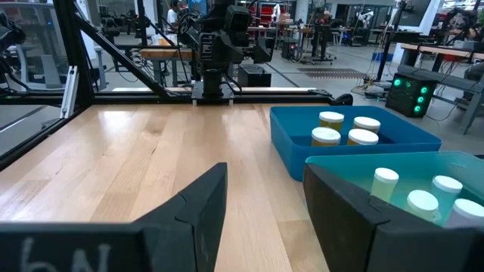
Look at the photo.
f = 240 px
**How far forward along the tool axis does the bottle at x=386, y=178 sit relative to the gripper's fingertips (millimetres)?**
162mm forward.

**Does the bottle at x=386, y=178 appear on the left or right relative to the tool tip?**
Right, no doubt.

